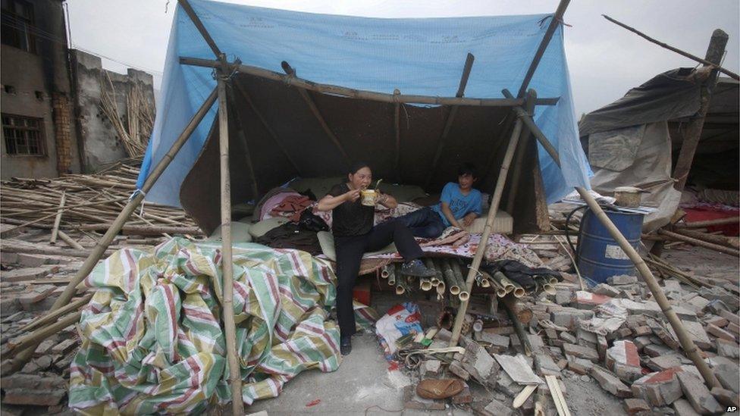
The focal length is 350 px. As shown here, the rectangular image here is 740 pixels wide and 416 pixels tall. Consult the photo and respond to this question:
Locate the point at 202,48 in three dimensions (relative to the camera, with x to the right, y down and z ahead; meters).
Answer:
(-1.57, -1.49, 3.24)

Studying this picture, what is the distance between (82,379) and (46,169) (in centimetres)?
1217

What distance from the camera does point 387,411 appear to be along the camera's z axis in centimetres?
246

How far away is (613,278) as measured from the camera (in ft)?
14.5

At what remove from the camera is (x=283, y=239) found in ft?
13.1

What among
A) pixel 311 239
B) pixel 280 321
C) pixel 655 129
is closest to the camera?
pixel 280 321

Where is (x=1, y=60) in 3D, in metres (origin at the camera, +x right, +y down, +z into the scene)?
(-9.82, -3.91, 9.24)

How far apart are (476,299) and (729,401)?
1.93m

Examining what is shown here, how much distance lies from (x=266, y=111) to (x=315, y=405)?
130 inches

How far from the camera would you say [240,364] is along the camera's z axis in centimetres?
261

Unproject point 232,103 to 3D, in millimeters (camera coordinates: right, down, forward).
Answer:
(-1587, -1206, 4004)

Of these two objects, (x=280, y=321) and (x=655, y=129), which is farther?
(x=655, y=129)

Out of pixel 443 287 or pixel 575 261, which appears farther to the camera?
pixel 575 261

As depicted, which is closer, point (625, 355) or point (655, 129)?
point (625, 355)

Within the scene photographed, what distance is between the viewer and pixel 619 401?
2.58 metres

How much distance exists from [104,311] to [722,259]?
8.58 metres

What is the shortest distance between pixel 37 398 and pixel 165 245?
1242 millimetres

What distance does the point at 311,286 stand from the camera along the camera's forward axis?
10.9 feet

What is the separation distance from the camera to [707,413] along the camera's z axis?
2.36 meters

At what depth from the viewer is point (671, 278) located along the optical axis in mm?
4941

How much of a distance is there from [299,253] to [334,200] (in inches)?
24.0

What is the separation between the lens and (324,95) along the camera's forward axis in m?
3.87

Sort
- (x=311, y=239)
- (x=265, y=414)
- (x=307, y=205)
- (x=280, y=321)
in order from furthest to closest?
(x=307, y=205)
(x=311, y=239)
(x=280, y=321)
(x=265, y=414)
